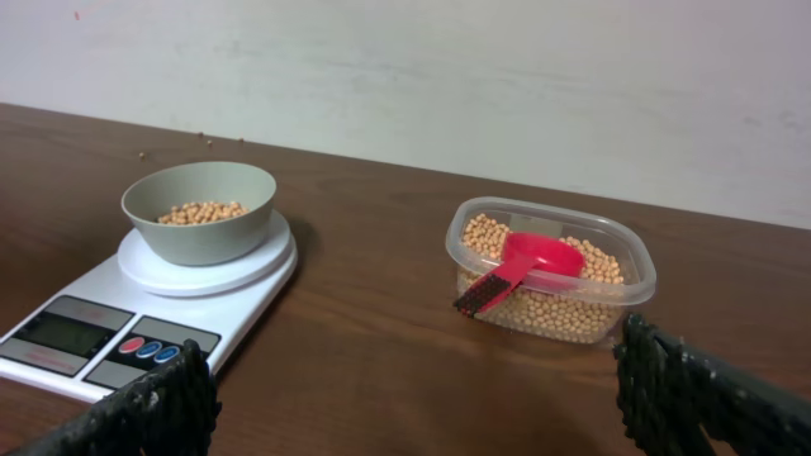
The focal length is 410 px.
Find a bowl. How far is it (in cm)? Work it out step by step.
Location: (200, 245)
Opposite edges: (126, 214), (270, 214)
Size in the image = 270 − 126 = 144 px
Actual size ≈ 10.9 cm
Distance from the camera = focal length × actual size / size in the image = 410 × 10.9 / 144 = 31.0 cm
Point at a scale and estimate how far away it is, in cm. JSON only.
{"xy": [110, 328], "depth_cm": 29.4}
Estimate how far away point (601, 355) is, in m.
0.33
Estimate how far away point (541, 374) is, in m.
0.31
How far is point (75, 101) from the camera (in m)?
0.72
